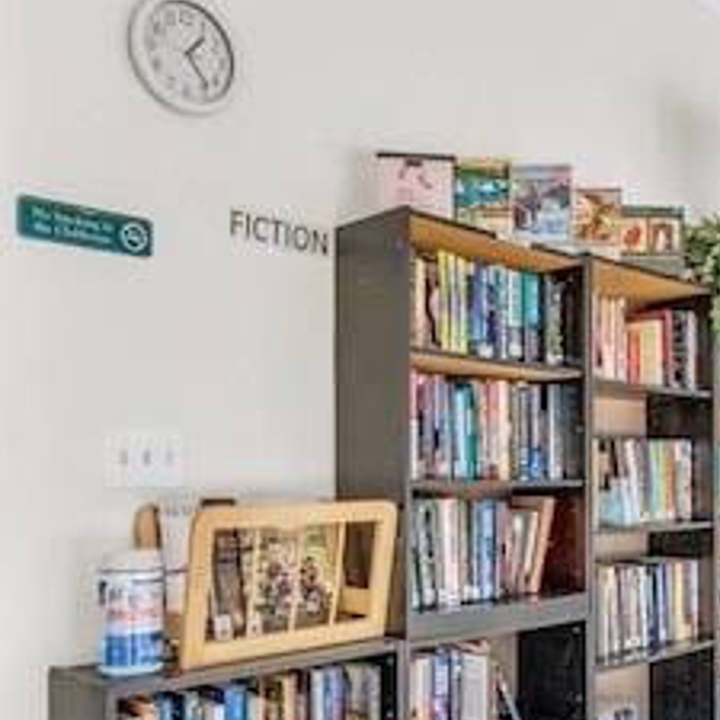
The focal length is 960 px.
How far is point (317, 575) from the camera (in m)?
1.96
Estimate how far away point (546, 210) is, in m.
2.42
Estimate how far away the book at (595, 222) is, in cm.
262.6
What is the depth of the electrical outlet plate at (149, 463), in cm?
191.5
